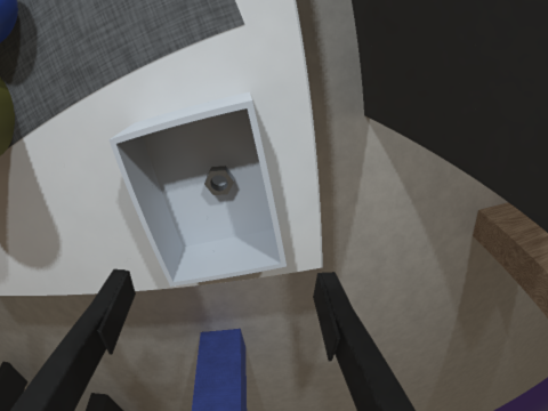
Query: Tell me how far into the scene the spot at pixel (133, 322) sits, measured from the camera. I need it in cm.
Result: 118.7 centimetres
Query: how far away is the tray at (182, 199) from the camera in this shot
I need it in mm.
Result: 231 millimetres
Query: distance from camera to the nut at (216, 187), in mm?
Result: 224 millimetres
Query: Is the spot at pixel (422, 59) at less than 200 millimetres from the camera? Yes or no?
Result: no
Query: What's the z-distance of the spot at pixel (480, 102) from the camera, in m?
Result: 0.368 metres
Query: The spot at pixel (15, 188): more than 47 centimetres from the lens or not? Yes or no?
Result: no
